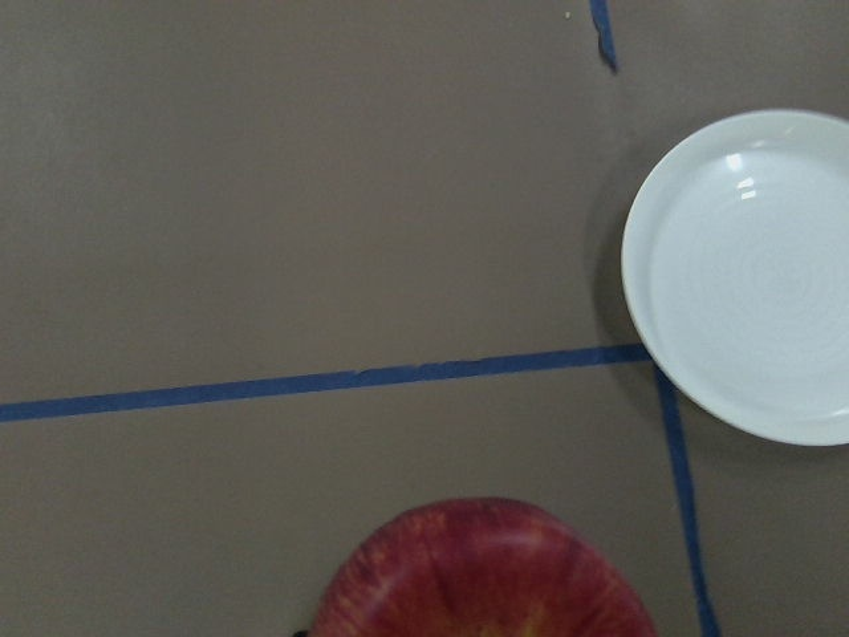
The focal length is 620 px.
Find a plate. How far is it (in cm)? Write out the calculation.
Location: (735, 242)
Edges: (735, 116), (735, 425)
Size in the image = 425 - 116 = 309 px
Physical size ≈ 17.1 cm
Depth = focal length · physical size / size in the image = 620 · 17.1 / 309 = 34.3 cm
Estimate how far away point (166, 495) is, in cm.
34.2
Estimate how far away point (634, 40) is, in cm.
37.2
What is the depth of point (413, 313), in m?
0.35
